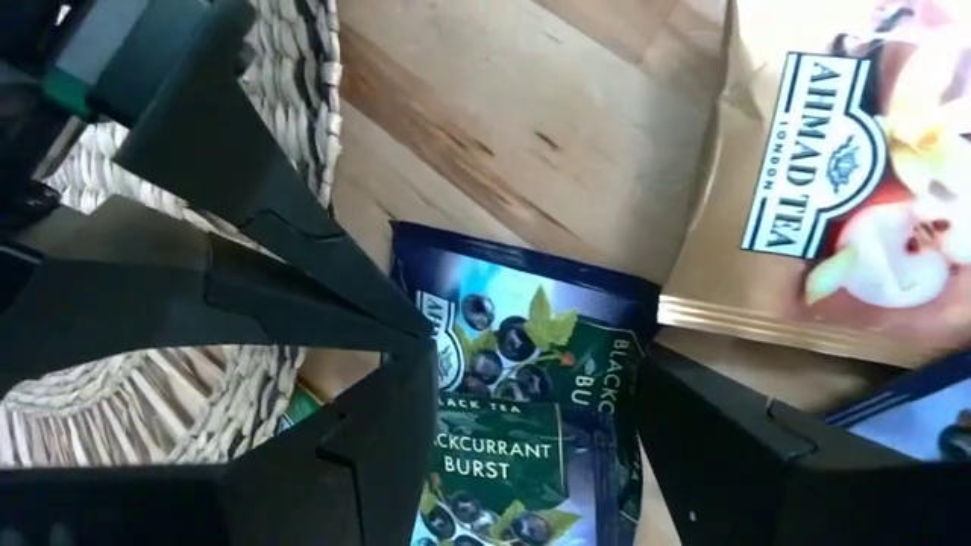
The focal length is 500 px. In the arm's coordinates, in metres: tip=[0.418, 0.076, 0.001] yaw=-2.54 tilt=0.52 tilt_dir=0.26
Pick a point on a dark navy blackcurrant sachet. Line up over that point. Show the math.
Dark navy blackcurrant sachet: pixel (522, 410)
Spot straight below the gripper: (544, 358)
Gap right in the image ≈ -0.003 m
Gap up in the image ≈ -0.012 m
Image right, in the arm's axes = (cos(yaw), sin(yaw)) = (cos(-2.54), sin(-2.54)) = (-0.824, -0.566)
Image up, in the arm's axes = (-sin(yaw), cos(yaw)) = (0.566, -0.824)
Move = gap right * image right + gap up * image up = -0.003 * (-0.824, -0.566) + (-0.012) * (0.566, -0.824) = (-0.004, 0.012) m
New position = tip + move = (0.418, 0.076) + (-0.004, 0.012) = (0.414, 0.088) m
Distance to move = sqrt((-0.004)^2 + 0.012^2) = 0.013 m
Lined up to begin with (within 0.02 m)? 0.013 < 0.02, so yes
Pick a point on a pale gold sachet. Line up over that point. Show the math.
Pale gold sachet: pixel (842, 181)
Spot straight below the gripper: (544, 358)
Gap right in the image ≈ 0.051 m
Gap up in the image ≈ 0.039 m
Image right, in the arm's axes = (cos(yaw), sin(yaw)) = (cos(-2.54), sin(-2.54)) = (-0.824, -0.566)
Image up, in the arm's axes = (-sin(yaw), cos(yaw)) = (0.566, -0.824)
Move = gap right * image right + gap up * image up = 0.051 * (-0.824, -0.566) + 0.039 * (0.566, -0.824) = (-0.020, -0.061) m
New position = tip + move = (0.418, 0.076) + (-0.020, -0.061) = (0.398, 0.015) m
Distance to move = sqrt((-0.020)^2 + (-0.061)^2) = 0.064 m
Lined up to begin with (within 0.02 m)? 0.064 >= 0.02, so no
